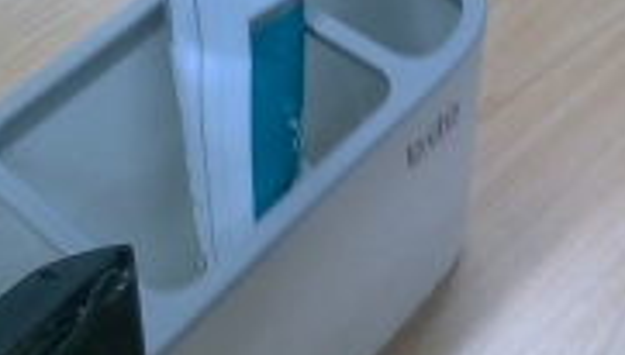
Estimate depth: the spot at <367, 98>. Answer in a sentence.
The camera sees the spot at <367, 98> at a depth of 0.184 m.
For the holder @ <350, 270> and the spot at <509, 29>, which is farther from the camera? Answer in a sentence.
As for the holder @ <350, 270> and the spot at <509, 29>, the farther away is the spot at <509, 29>.
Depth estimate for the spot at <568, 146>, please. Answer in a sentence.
In this image, the depth of the spot at <568, 146> is roughly 0.289 m.
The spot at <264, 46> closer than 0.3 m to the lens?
yes
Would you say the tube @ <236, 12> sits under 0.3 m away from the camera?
yes
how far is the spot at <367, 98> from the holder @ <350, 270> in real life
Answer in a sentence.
The direct distance between the holder @ <350, 270> and the spot at <367, 98> works out to 0.044 m.
